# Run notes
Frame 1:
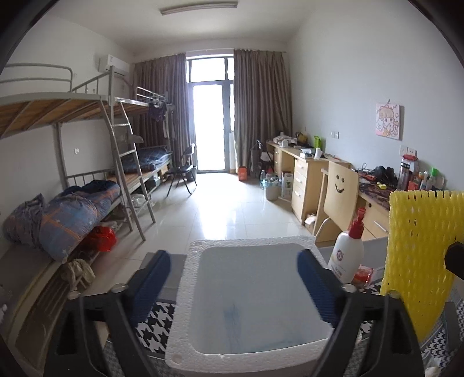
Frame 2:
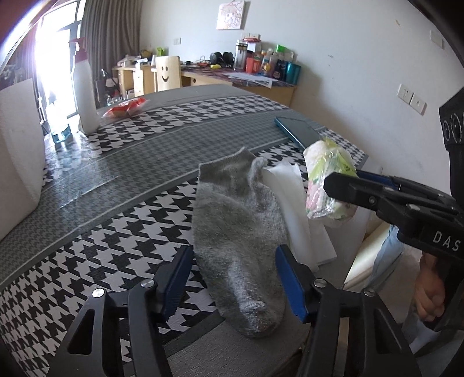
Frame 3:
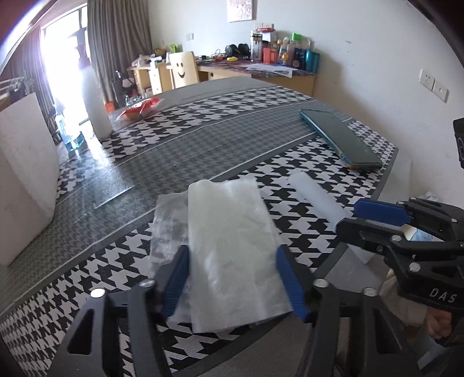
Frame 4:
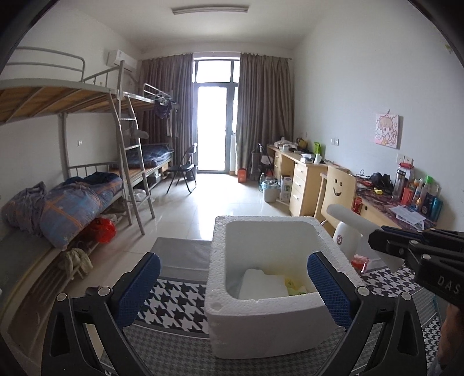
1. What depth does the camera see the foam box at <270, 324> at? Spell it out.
Fourteen centimetres.
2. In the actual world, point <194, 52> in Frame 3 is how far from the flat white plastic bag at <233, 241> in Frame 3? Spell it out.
Two hundred thirty-one centimetres.
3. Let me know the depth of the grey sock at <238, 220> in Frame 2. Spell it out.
Fourteen centimetres.
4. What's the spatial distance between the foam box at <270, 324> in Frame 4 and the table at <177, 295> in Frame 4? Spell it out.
Twenty-four centimetres.
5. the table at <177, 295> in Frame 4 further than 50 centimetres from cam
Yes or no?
No.
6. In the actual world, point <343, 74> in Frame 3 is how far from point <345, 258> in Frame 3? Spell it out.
One hundred ten centimetres.
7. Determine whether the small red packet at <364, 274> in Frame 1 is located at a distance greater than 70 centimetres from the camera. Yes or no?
No.
